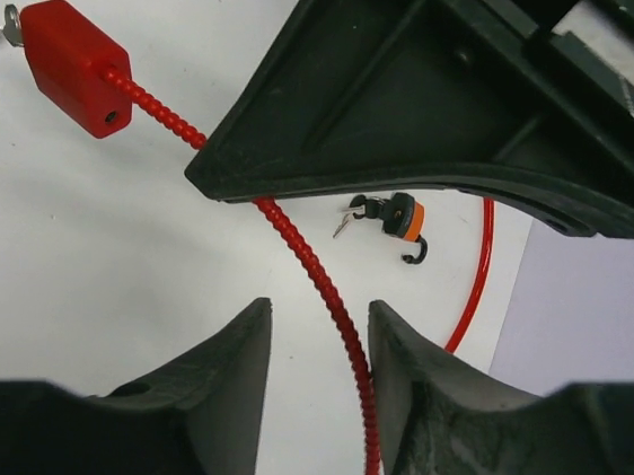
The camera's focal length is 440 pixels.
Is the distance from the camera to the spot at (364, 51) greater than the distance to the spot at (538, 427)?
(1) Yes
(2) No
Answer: 1
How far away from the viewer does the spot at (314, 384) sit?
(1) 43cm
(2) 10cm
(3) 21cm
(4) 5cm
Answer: 1
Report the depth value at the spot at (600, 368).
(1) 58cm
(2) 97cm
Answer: 1
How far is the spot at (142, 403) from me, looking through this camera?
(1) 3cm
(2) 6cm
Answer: 2
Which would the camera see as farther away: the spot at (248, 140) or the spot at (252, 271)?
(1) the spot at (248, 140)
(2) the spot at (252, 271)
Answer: 2
